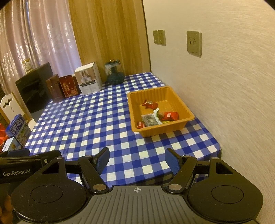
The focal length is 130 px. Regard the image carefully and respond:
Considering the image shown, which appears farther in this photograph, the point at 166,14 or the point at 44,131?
the point at 44,131

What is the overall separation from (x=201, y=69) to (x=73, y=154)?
0.56 m

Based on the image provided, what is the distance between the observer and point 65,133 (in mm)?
545

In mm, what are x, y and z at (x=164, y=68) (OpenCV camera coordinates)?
(165, -300, 710)

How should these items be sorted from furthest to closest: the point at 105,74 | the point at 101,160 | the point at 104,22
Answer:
the point at 105,74
the point at 104,22
the point at 101,160

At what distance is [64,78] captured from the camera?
0.76m

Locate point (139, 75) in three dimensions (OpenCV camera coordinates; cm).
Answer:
(2.2, -32.6, 93.8)

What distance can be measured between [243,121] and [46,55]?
212.4 centimetres

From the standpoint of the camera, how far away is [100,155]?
4.10 inches

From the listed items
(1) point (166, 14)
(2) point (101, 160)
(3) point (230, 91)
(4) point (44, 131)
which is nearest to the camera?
(2) point (101, 160)

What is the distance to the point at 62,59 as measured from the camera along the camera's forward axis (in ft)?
4.74

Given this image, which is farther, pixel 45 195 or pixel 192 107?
pixel 192 107

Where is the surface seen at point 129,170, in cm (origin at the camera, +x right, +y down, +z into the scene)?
(-2.3, 15.3, 36.1)

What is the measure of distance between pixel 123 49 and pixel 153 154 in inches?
30.52

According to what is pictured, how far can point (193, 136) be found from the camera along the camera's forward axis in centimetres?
42.4

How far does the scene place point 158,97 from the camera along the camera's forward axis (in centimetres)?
62.1

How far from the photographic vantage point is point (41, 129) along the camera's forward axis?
59.2 cm

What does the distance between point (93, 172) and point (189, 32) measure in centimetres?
49.6

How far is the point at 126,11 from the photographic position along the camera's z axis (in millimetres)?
662

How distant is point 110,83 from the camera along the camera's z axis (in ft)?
2.84

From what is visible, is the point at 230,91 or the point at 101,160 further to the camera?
the point at 230,91

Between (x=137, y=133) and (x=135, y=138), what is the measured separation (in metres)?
0.03

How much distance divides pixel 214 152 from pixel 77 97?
0.86 metres
